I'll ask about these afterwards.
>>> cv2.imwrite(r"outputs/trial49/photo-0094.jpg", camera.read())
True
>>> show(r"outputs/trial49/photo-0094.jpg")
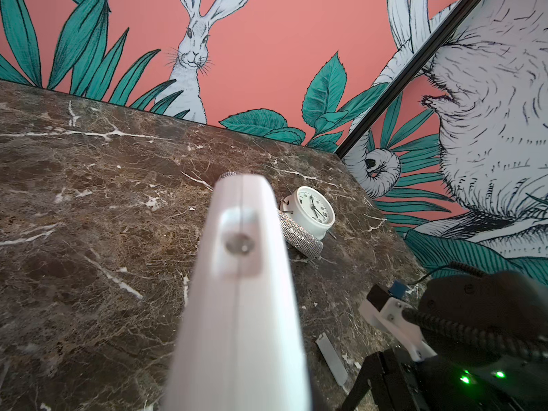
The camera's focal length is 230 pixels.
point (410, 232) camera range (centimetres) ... 81.1
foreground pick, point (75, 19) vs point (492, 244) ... point (75, 19)
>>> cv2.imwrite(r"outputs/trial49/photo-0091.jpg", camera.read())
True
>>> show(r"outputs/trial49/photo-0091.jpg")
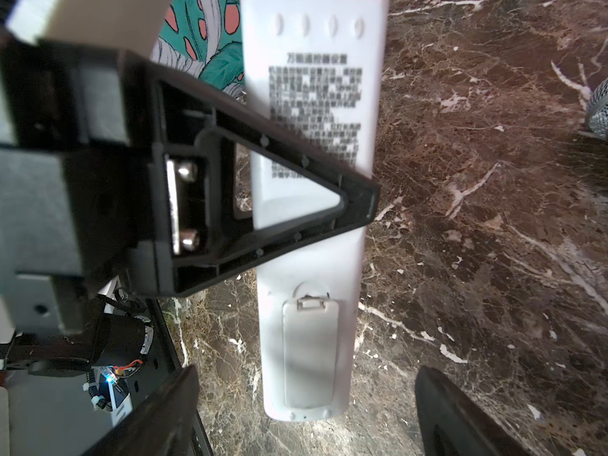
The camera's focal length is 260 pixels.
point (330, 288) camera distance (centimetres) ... 11.1
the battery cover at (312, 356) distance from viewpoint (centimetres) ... 11.9
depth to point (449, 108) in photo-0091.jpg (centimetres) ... 30.7
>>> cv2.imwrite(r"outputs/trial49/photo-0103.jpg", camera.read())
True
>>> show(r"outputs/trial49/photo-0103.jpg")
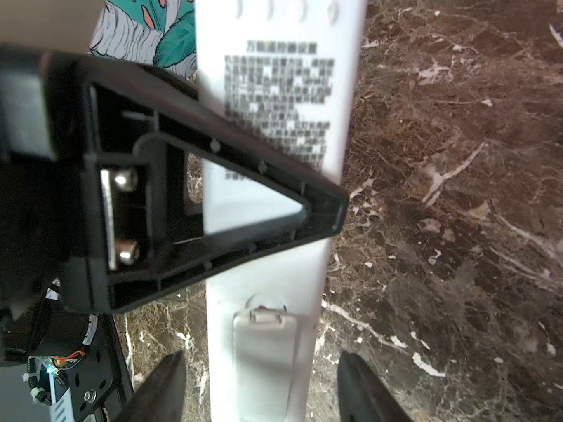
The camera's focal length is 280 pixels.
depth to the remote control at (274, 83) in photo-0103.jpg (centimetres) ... 7.8
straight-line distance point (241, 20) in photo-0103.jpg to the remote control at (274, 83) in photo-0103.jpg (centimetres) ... 1.7
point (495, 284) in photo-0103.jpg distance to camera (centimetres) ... 21.4
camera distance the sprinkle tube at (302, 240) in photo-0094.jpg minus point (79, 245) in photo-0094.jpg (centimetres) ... 18.8
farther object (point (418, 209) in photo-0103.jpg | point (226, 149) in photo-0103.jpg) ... point (418, 209) in photo-0103.jpg
